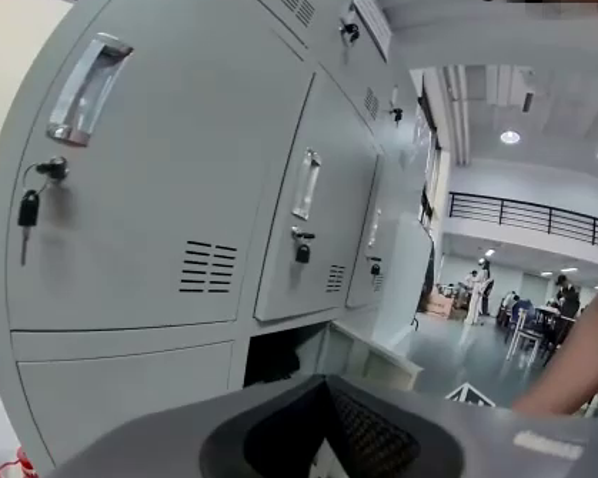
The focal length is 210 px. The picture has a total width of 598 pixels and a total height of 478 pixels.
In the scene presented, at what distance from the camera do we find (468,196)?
5514mm

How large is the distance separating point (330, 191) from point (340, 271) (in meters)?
0.183

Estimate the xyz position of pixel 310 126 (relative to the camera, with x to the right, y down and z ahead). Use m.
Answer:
(0.016, -0.189, 0.347)

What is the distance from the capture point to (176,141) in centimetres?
20.9

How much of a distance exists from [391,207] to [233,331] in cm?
61.5

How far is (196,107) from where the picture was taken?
217mm

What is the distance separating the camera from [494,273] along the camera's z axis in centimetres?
453.0

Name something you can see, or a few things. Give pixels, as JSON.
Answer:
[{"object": "key", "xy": [26, 210]}]

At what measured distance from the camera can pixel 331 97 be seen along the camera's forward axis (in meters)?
0.379

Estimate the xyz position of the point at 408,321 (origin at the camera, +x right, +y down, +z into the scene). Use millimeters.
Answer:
(600, 445, 1024)

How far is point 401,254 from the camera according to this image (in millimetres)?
791

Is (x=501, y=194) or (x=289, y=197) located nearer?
(x=289, y=197)

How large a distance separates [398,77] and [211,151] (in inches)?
29.04

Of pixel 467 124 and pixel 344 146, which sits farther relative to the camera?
pixel 467 124

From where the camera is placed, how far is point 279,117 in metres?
0.302

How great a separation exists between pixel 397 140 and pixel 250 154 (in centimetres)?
58.4

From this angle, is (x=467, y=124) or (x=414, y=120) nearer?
(x=414, y=120)

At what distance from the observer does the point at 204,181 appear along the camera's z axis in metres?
0.239
